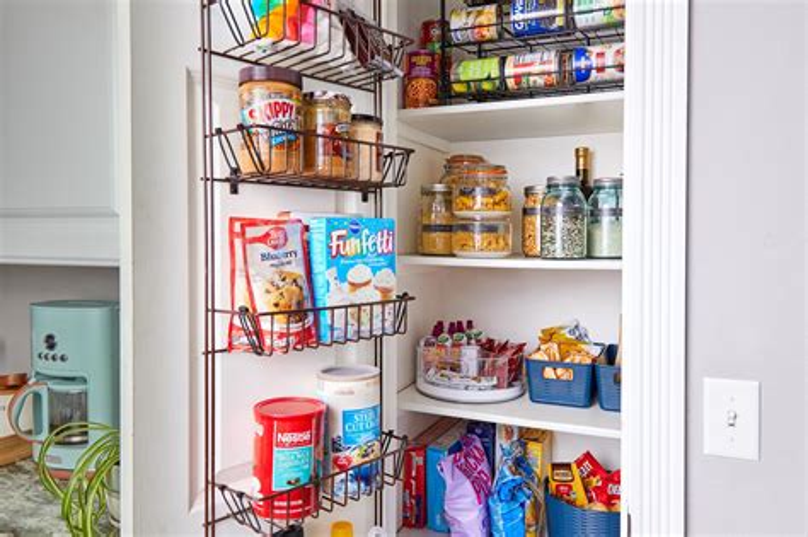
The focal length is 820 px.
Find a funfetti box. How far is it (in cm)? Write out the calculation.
Position in the image: (353, 275)
Edges: (352, 219), (355, 338)
Size in the image = sqrt((355 - 352)**2 + (338 - 219)**2) = 119 px
True size ~ 18.0 cm
Distance from the camera = focal length * true size / size in the image = 820 * 18.0 / 119 = 124.0 cm
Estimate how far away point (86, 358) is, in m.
1.49
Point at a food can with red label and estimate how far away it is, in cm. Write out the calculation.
Position in the image: (287, 456)
Edges: (283, 519), (290, 398)
Size in the image = sqrt((290 - 283)**2 + (519 - 398)**2) = 121 px
True size ~ 17.0 cm
Distance from the camera = focal length * true size / size in the image = 820 * 17.0 / 121 = 115.2 cm
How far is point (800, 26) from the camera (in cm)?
99.6
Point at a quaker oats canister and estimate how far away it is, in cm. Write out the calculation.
Position in the image: (352, 427)
Edges: (350, 365), (353, 495)
Size in the image = sqrt((353 - 350)**2 + (495 - 365)**2) = 130 px
True size ~ 19.5 cm
Distance from the camera = focal length * true size / size in the image = 820 * 19.5 / 130 = 123.0 cm
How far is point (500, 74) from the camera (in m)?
1.52
